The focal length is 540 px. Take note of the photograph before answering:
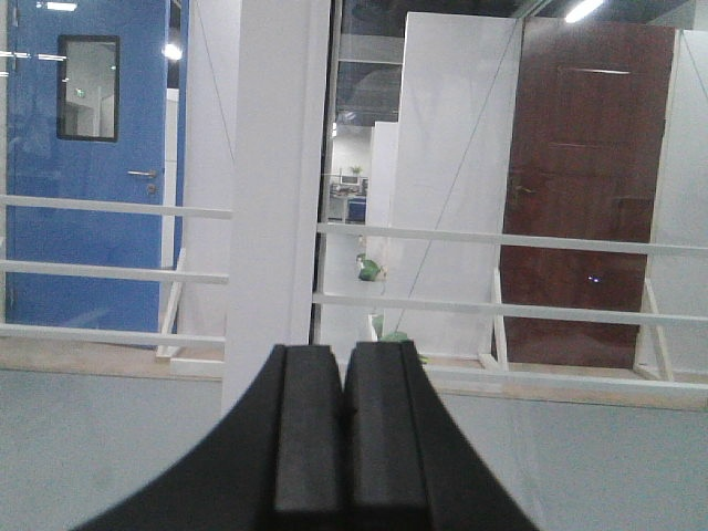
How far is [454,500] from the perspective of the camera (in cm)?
7.0

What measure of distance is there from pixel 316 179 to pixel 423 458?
0.41 metres

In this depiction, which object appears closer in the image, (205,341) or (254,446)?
(254,446)

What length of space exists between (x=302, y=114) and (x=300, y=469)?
0.43 meters

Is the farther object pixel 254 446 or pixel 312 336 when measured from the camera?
pixel 312 336

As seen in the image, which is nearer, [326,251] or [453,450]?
[453,450]

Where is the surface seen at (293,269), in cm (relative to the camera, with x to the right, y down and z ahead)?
(-4.3, 2.4, 47.8)

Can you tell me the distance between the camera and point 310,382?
9.7 centimetres

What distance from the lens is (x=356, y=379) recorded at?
0.10 meters

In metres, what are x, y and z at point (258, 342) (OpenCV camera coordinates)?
(-0.074, 0.089, 0.481)

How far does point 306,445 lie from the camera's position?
0.08 m

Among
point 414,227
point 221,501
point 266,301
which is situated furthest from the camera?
point 414,227

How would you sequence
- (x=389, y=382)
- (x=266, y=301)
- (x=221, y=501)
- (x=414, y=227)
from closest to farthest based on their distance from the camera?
(x=221, y=501)
(x=389, y=382)
(x=266, y=301)
(x=414, y=227)

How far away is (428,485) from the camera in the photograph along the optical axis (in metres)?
0.07

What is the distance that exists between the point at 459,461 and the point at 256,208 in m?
0.42

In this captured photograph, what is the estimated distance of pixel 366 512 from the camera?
0.07 meters

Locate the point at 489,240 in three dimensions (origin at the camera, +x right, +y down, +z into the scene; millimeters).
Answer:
(192, -1, 720)

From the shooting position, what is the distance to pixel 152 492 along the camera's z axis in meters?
0.07

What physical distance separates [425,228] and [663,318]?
36.0 centimetres

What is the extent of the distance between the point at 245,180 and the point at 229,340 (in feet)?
0.47

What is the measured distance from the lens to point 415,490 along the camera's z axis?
73 millimetres

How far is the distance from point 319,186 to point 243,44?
181 mm

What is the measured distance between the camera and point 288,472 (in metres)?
0.08
